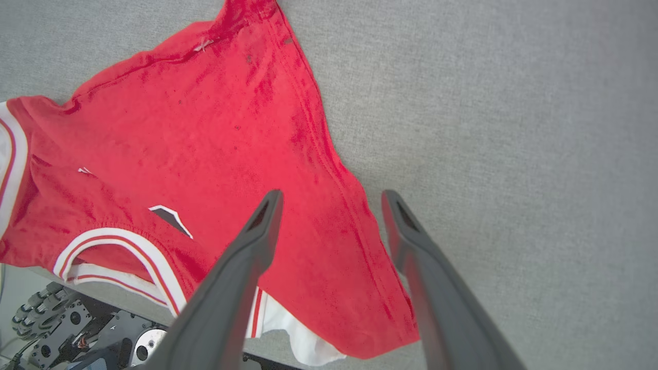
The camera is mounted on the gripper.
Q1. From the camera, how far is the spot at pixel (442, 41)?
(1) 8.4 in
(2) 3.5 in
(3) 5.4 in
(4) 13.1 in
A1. 1

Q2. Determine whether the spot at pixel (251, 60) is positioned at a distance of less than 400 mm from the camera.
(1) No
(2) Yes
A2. 2

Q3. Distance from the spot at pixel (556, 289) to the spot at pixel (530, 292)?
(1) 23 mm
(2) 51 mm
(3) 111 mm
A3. 1

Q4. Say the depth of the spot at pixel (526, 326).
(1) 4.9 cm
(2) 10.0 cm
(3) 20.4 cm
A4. 3

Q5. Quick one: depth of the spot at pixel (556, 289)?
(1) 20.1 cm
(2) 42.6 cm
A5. 1

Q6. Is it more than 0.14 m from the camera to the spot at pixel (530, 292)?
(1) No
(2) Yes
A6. 2

